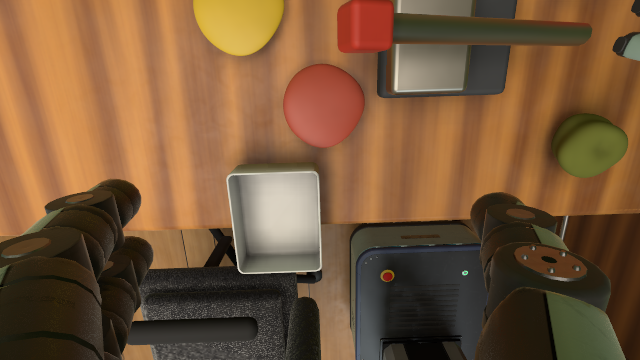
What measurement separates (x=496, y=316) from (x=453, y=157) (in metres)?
0.401

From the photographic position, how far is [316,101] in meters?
0.399

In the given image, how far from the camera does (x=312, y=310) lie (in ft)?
2.317

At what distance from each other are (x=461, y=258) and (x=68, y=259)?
1.137 m

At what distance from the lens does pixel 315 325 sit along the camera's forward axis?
0.671m

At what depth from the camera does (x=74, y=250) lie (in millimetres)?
81

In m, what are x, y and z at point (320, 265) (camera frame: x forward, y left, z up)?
(0.435, -0.001, -0.121)

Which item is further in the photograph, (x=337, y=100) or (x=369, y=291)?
(x=369, y=291)

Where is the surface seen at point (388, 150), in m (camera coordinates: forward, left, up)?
(0.438, -0.098, 0.042)

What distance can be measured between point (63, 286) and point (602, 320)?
0.395 feet

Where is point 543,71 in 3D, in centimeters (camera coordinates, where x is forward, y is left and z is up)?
(40.9, -29.7, 14.4)

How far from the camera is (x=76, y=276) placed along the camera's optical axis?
72mm

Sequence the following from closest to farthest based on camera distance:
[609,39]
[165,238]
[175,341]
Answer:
[609,39], [175,341], [165,238]

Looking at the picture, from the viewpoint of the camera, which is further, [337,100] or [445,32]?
[337,100]

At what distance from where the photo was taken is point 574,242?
34.92 inches

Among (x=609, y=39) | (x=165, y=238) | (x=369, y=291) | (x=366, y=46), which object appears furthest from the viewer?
(x=165, y=238)

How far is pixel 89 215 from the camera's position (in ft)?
0.343

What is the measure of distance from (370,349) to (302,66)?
1112 mm

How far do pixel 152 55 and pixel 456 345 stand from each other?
1268 mm

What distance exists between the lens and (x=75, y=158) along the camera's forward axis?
0.434 metres

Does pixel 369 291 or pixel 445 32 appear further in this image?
pixel 369 291

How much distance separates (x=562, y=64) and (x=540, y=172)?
5.86 inches

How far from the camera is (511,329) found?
2.67 inches
